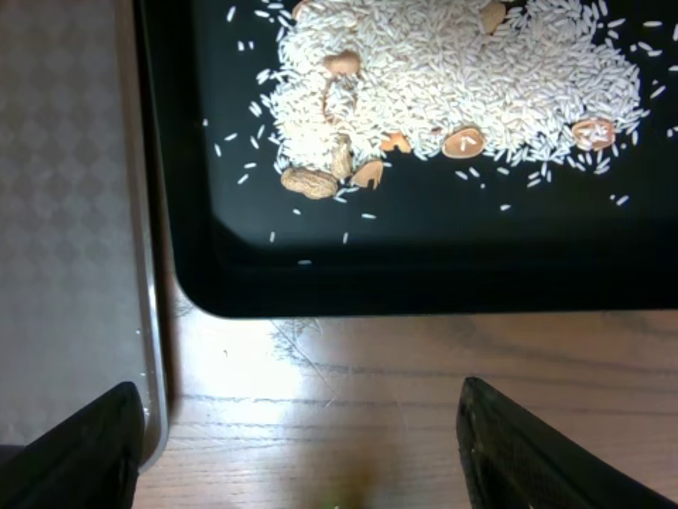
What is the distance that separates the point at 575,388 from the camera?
0.275 m

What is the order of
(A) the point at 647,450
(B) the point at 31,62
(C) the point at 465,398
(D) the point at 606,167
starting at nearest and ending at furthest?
(C) the point at 465,398
(B) the point at 31,62
(D) the point at 606,167
(A) the point at 647,450

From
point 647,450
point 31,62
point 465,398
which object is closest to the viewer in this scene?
point 465,398

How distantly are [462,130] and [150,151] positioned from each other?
151 millimetres

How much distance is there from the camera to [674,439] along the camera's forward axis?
28.8 cm

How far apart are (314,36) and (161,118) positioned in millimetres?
77

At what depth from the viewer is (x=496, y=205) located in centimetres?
23.7

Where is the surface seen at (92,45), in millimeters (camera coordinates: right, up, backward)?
(-116, 98, -203)

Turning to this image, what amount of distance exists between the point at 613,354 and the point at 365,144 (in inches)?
7.16

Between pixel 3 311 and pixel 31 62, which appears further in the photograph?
pixel 3 311

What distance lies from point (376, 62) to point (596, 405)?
22.8 centimetres

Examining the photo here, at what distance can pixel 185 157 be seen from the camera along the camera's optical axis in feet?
0.684

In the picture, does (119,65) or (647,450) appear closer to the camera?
(119,65)

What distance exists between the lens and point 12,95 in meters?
0.207

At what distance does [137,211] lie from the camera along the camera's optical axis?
0.744 ft

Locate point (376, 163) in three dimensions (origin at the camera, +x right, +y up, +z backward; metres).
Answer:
(0.017, 0.044, -0.225)

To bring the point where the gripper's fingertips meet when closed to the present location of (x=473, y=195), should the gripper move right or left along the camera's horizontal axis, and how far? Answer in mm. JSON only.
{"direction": "right", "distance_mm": 76}

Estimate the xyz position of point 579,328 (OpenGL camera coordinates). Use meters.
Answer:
(0.130, -0.040, -0.263)

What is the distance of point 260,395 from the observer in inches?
10.58

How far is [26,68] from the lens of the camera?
204 mm

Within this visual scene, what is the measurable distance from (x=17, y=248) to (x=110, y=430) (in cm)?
20.4

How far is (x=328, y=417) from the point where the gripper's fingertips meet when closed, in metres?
0.192

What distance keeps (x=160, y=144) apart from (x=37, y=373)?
167 mm

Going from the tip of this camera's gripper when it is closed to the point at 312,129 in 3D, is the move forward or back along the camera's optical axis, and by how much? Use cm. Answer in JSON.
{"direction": "forward", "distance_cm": 12.3}

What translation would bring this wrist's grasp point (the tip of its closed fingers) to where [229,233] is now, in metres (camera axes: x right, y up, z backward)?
(-0.047, 0.045, -0.140)

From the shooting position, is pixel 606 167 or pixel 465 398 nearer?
pixel 465 398

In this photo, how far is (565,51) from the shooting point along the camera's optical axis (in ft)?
0.703
